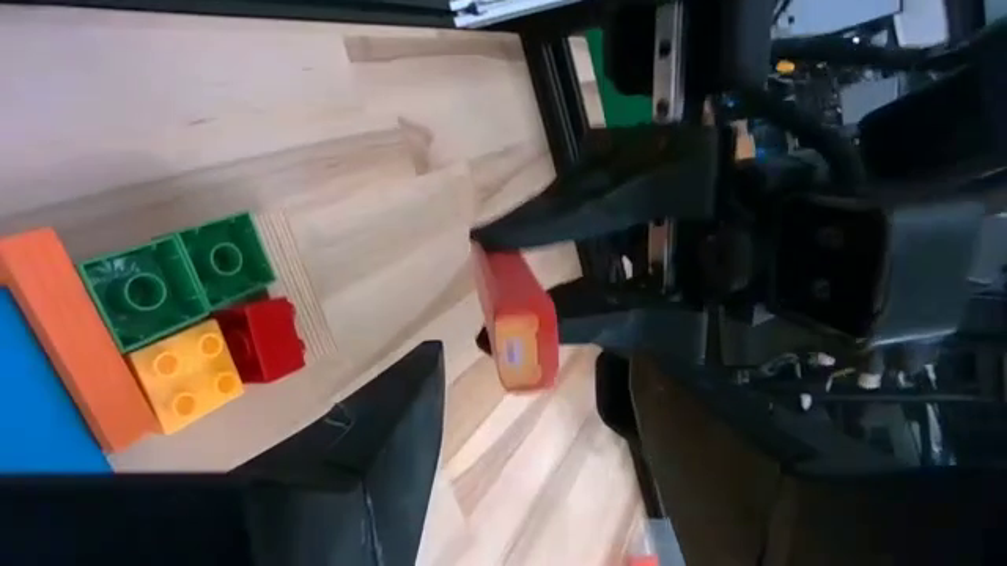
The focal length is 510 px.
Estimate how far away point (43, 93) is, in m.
0.17
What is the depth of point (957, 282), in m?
0.15
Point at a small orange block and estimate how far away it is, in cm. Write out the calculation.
Location: (183, 367)
Edge pixels: (170, 337), (207, 412)
Span in pixels = √((207 - 170)² + (412 - 337)²) = 84 px
Real span ≈ 3.1 cm
Depth = focal length · real span / span in pixels = 510 · 3.1 / 84 = 18.8 cm
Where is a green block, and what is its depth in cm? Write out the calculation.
Location: (142, 282)
Edge pixels: (128, 250), (164, 335)
Span in pixels = √((164 - 128)² + (335 - 250)²) = 92 px
Real span ≈ 3.2 cm
Depth = focal length · real span / span in pixels = 510 · 3.2 / 92 = 17.7 cm
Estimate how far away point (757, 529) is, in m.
0.07
